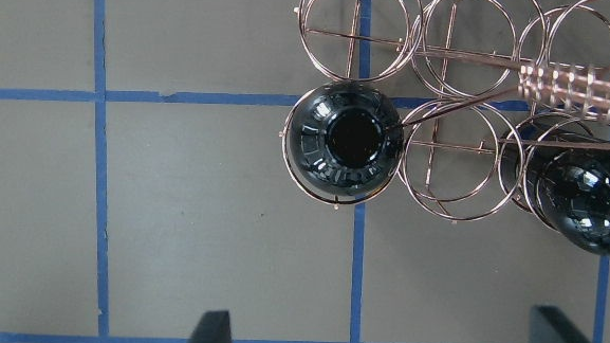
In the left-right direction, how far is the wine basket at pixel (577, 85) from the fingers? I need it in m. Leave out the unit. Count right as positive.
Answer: +0.054
